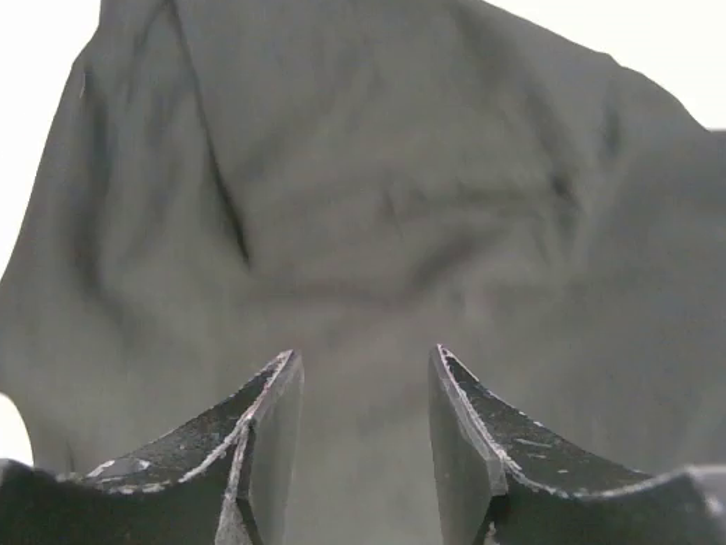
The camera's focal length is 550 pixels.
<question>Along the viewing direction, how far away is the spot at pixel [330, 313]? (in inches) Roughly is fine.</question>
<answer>8 inches</answer>
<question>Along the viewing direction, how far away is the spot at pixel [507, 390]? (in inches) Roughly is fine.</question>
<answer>10 inches</answer>
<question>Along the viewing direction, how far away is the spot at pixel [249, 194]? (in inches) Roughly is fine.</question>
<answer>8 inches</answer>
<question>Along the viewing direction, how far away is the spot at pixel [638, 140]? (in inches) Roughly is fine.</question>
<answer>9 inches</answer>
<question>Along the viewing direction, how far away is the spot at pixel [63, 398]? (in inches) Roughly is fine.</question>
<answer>8 inches</answer>
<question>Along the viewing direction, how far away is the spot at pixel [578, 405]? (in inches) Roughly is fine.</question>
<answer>10 inches</answer>
